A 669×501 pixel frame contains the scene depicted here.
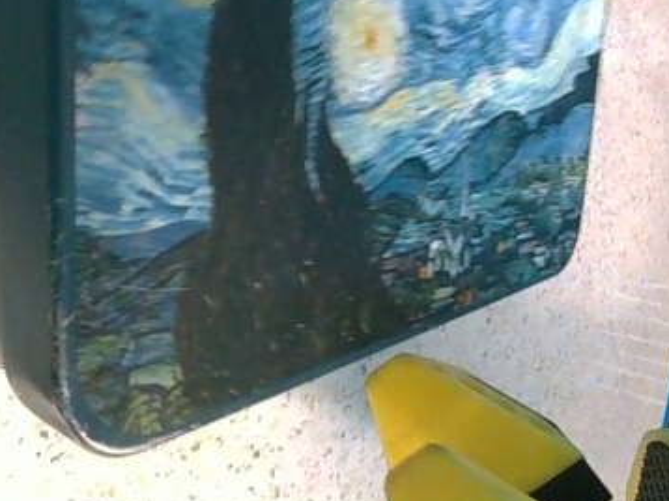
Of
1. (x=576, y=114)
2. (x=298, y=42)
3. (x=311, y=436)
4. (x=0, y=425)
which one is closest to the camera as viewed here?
(x=298, y=42)

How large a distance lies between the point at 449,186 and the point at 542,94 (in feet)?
0.15

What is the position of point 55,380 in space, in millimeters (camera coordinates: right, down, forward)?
(-35, 16, 90)

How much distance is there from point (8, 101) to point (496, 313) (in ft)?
1.00

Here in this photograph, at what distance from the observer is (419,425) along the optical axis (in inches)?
8.53

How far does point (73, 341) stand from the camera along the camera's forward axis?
0.09 metres

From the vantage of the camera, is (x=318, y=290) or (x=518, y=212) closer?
(x=318, y=290)

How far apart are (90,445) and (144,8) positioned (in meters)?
0.06

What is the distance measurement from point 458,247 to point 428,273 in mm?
12

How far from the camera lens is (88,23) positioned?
83mm

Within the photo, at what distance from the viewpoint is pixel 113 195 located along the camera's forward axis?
0.298 ft

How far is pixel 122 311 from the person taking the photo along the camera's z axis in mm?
95

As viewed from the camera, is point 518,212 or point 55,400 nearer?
point 55,400

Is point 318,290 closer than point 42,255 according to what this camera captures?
No

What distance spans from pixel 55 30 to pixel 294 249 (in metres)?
0.05

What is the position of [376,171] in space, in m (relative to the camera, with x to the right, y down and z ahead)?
(0.008, -0.015, 0.135)

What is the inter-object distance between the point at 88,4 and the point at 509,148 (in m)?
0.12

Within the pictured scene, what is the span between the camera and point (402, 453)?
21.8cm

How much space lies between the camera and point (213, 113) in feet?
0.33

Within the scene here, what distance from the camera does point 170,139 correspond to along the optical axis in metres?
0.10

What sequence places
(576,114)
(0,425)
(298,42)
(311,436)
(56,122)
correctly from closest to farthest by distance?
(56,122), (298,42), (0,425), (576,114), (311,436)

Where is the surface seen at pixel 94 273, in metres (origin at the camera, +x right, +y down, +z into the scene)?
(-0.031, 0.003, 0.091)

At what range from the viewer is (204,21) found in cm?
9.7
